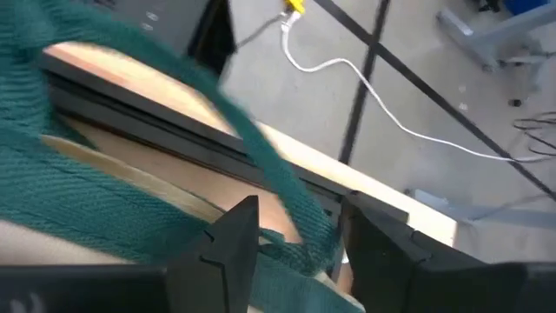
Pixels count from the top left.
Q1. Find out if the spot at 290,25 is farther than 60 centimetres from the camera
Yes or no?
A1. yes

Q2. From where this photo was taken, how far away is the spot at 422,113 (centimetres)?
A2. about 171.9 centimetres

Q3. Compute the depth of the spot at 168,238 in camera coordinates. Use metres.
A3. about 0.118 metres

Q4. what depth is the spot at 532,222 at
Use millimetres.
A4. about 1457 millimetres

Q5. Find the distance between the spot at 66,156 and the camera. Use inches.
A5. about 4.4 inches

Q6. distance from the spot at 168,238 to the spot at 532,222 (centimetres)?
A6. about 195.0 centimetres

